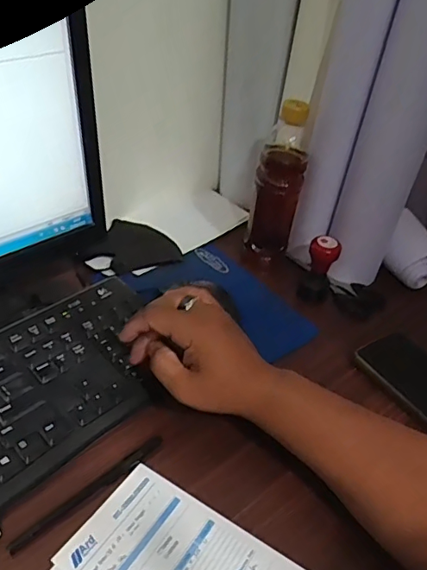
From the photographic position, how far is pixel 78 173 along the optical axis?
0.49m

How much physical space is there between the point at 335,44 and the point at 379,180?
14.7 cm

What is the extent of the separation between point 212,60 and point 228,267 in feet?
0.86

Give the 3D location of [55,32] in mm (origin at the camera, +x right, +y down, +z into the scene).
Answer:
(-122, -192, 426)

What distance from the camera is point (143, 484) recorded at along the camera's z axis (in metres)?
0.41

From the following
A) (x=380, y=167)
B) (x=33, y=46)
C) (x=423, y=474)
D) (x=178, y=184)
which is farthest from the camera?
(x=178, y=184)

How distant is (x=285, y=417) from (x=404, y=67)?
0.36 metres

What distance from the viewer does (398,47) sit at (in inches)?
20.79

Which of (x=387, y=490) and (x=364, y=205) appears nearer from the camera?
(x=387, y=490)

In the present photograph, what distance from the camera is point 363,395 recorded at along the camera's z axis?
52.8 centimetres

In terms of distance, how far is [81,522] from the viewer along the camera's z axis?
37.4 cm

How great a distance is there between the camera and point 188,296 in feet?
1.55

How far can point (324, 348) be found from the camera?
1.882 ft

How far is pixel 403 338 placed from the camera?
0.58 meters

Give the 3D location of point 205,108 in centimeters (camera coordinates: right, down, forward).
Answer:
(-1.1, -23.1, 72.7)

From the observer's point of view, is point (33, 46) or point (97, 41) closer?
point (33, 46)

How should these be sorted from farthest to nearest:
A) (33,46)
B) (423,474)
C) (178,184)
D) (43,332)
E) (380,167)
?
(178,184), (380,167), (43,332), (33,46), (423,474)

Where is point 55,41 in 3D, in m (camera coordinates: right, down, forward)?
(-0.124, -0.187, 0.429)

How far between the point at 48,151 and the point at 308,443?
13.21 inches

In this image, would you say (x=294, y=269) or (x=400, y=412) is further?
(x=294, y=269)

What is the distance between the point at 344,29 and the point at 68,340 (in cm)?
40.9

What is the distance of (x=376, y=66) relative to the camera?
54.6cm

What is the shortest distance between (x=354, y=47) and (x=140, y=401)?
1.328ft
